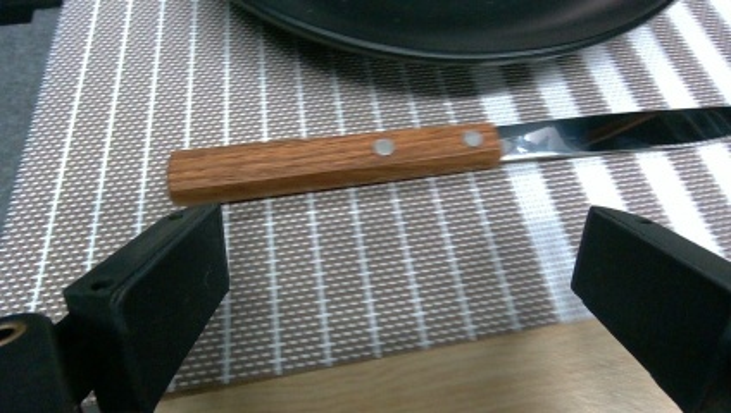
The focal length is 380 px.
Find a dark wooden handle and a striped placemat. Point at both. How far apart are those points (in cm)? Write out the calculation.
Dark wooden handle: pixel (250, 171), depth ≈ 10.5 cm
Striped placemat: pixel (381, 271), depth ≈ 10.6 cm
Gap in the image plane ≈ 4.6 cm
Depth gap = 10.6 − 10.5 = 0.1 cm
Distance = √(gap in the image plane² + depth gap²) = √(4.6² + 0.1²) = 4.6 cm
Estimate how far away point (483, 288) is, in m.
0.105
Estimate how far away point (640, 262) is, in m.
0.071
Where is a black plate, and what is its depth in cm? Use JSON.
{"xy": [457, 30], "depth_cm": 12.2}
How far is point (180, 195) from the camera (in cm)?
10.3
